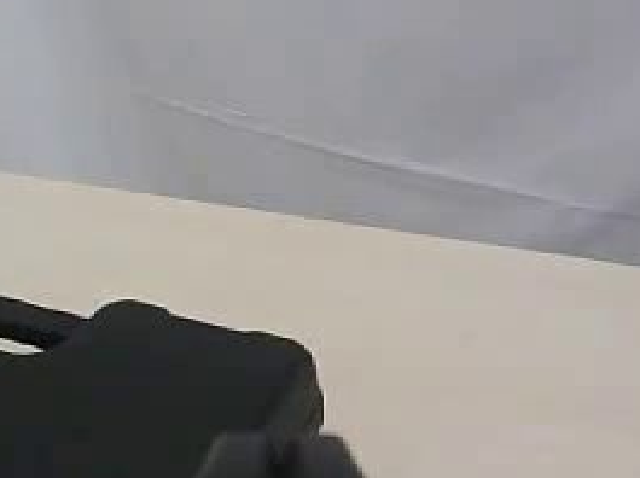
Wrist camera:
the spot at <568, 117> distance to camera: 109.3 cm
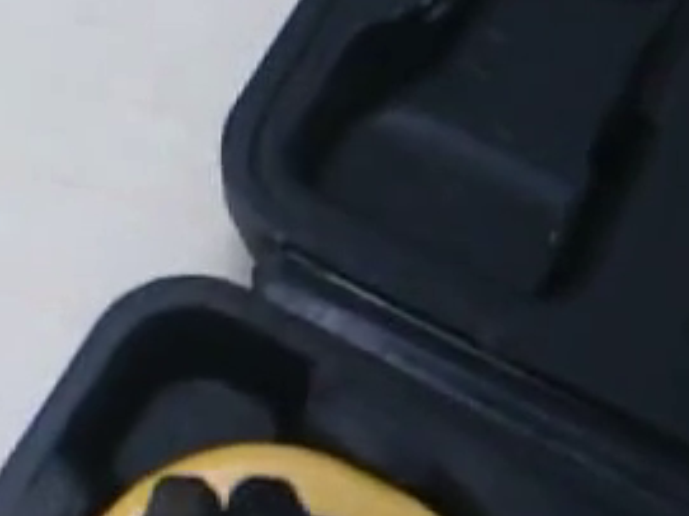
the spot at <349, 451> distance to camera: 16.1 cm
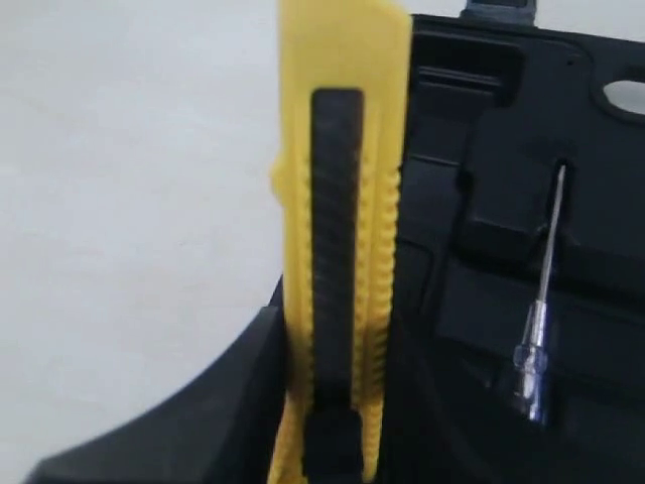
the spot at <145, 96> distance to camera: 27.0 cm
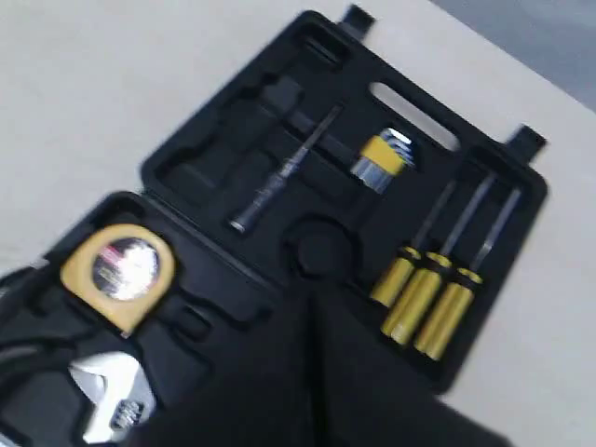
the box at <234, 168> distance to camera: 34.3 cm
